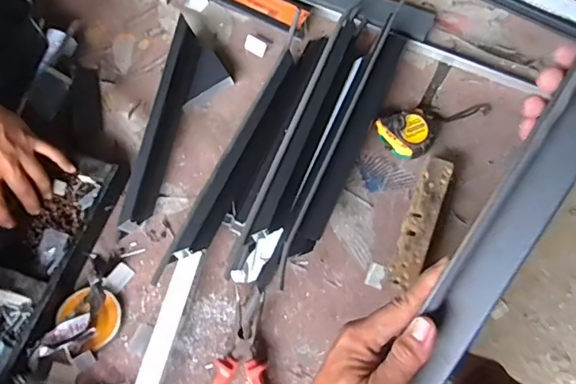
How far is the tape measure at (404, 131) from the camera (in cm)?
72.3
